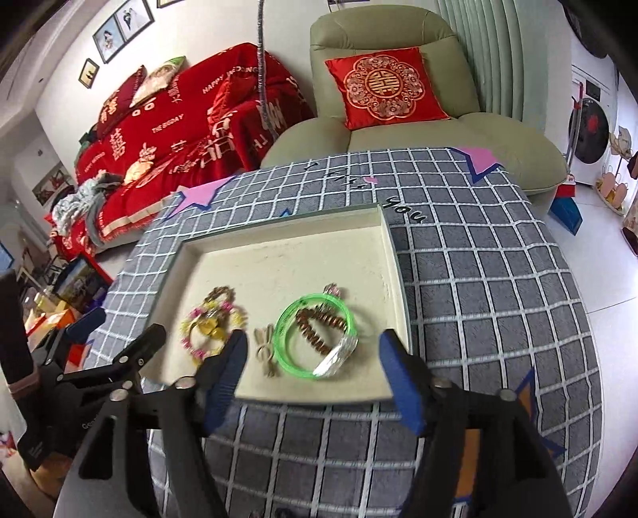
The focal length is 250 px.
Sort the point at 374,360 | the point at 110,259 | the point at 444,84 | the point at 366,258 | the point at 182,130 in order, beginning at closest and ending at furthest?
the point at 374,360
the point at 366,258
the point at 444,84
the point at 182,130
the point at 110,259

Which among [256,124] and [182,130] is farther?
[182,130]

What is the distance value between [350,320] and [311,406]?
0.081 meters

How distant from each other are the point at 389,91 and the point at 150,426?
39.98 inches

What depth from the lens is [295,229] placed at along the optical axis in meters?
0.303

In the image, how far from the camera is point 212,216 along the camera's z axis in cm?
40.7

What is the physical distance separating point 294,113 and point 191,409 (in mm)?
1366

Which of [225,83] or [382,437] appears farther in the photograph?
[225,83]

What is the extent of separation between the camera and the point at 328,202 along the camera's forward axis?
1.132ft

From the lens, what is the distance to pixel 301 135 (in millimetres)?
688

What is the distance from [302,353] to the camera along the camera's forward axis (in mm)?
214

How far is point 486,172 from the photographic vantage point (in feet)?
1.010

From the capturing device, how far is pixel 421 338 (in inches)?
7.71

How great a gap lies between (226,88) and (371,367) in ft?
3.622

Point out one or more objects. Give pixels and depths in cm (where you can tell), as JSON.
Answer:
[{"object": "red cushion", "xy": [383, 83], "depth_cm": 68.4}, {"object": "beige clip", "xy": [266, 349], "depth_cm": 22.4}, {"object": "cream tray", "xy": [287, 238], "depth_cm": 31.4}, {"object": "grey checked cloth", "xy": [479, 299], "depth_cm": 20.0}, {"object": "pink-and-yellow bead bracelet", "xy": [211, 325]}, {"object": "brown coil hair tie", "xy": [319, 325]}]

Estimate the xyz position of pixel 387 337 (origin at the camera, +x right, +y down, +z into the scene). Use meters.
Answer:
(0.036, 0.031, 0.110)

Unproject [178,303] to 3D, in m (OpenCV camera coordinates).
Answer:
(-0.182, 0.041, 0.295)

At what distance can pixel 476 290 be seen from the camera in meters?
0.206
